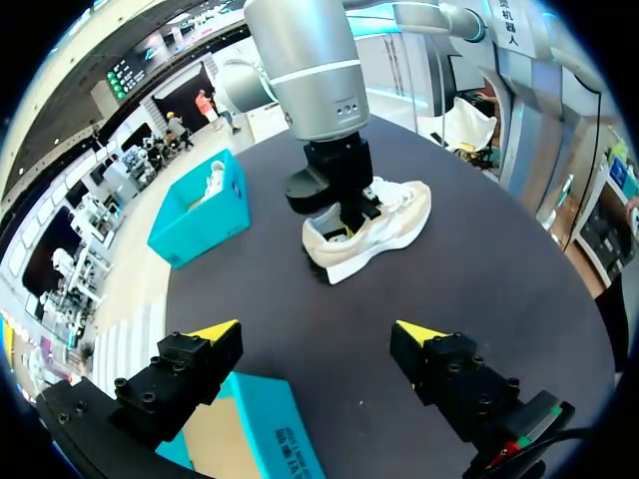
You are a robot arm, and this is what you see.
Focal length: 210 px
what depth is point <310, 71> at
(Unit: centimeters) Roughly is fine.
About 14 centimeters
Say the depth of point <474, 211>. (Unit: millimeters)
About 376 millimeters
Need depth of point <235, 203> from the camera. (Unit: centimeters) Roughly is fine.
About 51 centimeters
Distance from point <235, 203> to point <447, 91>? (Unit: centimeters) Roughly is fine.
About 195 centimeters
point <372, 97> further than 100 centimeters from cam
Yes
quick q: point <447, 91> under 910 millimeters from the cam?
No
